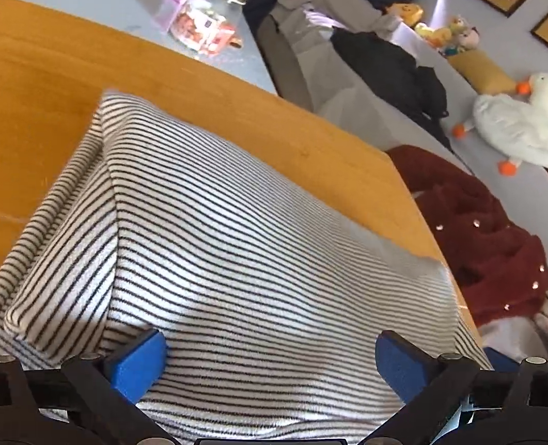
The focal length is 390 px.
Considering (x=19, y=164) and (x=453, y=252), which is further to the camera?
(x=453, y=252)

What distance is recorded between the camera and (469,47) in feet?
6.13

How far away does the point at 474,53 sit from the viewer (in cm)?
178.1

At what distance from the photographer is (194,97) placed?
0.34 meters

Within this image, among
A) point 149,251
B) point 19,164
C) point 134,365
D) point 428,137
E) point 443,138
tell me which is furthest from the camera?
point 443,138

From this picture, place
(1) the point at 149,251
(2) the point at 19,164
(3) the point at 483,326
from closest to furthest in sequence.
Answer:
(1) the point at 149,251 < (2) the point at 19,164 < (3) the point at 483,326

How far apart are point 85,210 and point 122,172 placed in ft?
0.07

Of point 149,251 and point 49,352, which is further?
point 149,251

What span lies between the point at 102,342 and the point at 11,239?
0.08m

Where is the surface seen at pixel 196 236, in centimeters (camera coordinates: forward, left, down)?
(15.1, 3.1, 0.5)

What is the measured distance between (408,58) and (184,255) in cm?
166.9

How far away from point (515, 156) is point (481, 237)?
0.83 m

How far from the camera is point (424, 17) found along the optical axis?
2.28 metres

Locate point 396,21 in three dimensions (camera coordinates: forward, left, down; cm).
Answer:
(216.4, -78.4, -129.9)

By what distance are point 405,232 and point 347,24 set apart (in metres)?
2.10

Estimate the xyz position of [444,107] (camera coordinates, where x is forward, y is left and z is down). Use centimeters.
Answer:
(134.4, -65.6, -44.9)

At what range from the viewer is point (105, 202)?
0.14 meters

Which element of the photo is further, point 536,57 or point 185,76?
point 536,57

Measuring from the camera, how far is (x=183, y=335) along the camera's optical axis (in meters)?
0.14

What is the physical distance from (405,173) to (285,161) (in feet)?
2.45

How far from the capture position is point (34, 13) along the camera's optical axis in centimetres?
27.7

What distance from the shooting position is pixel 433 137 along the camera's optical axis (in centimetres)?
143.2

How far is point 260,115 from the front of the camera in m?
0.40
